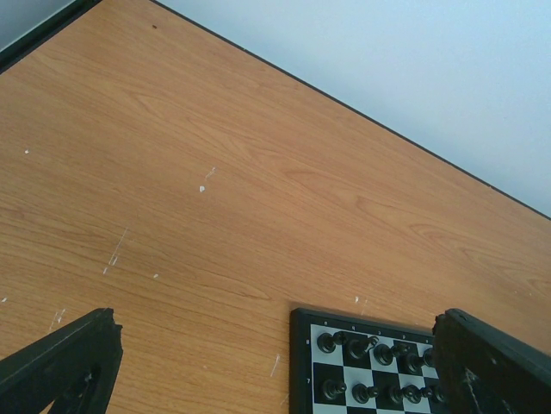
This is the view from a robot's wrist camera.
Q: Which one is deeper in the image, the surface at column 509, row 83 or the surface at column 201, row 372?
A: The surface at column 509, row 83
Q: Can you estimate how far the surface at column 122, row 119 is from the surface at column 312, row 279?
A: 26.7 cm
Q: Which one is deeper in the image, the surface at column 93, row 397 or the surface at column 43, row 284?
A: The surface at column 43, row 284
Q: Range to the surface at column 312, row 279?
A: 35.7 cm
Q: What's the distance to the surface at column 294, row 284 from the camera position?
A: 34.4 cm
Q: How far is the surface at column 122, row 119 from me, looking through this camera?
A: 36.2 cm
